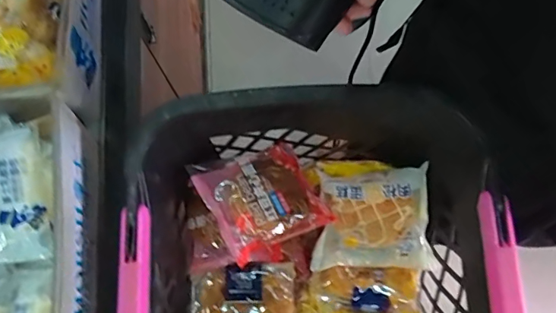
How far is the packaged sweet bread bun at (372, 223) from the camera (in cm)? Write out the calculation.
Edges: (310, 263), (434, 262)
True span: about 15.4 cm
Span in pixels = sqrt((434 - 310)^2 + (263 - 262)^2) = 124 px
Focal length: about 470 px
Distance = focal length * true span / span in pixels = 470 * 15.4 / 124 = 58.4 cm
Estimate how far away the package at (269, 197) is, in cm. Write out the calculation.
Edges: (226, 159), (279, 261)
True span: about 13.7 cm
Span in pixels = sqrt((279 - 226)^2 + (261 - 159)^2) = 115 px
Distance = focal length * true span / span in pixels = 470 * 13.7 / 115 = 56.0 cm
